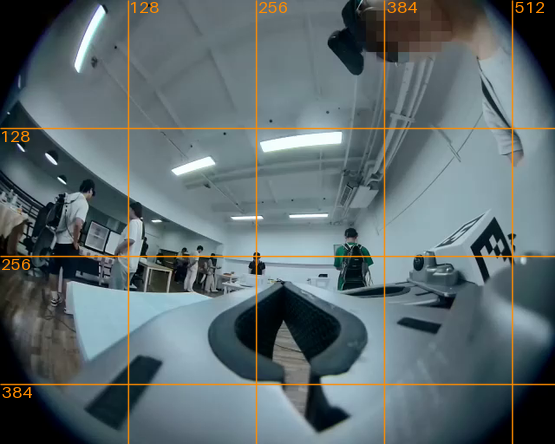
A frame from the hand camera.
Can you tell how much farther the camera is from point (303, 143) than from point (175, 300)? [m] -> 0.88 m
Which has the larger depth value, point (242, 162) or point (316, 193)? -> point (316, 193)
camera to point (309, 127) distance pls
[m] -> 2.13 m
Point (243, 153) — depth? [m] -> 2.80 m
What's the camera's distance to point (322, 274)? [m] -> 4.09 m
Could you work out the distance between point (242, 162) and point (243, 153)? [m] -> 0.30 m
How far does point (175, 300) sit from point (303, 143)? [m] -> 2.25 m
